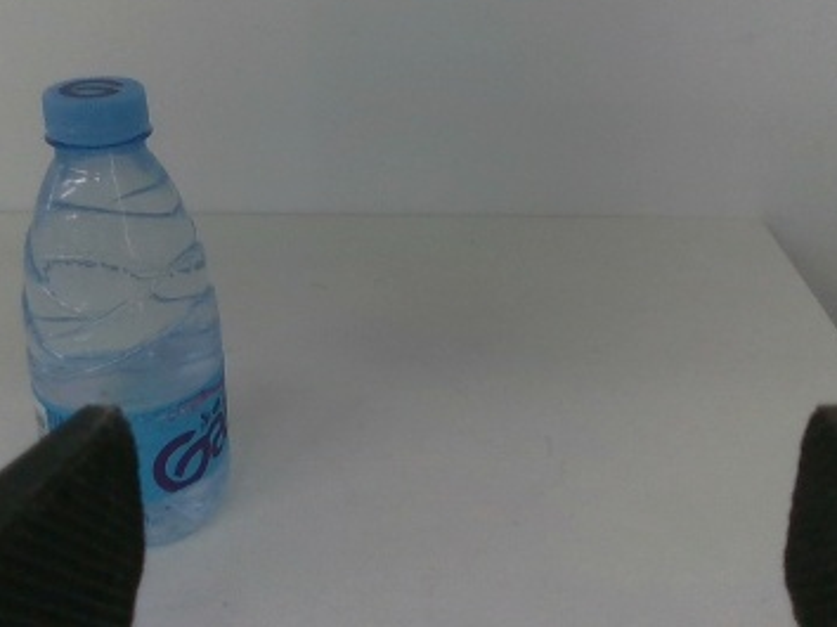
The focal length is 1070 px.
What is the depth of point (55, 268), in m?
0.34
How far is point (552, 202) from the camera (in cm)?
64.6
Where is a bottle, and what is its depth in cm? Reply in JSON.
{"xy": [119, 299], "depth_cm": 34.4}
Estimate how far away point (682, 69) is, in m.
0.61
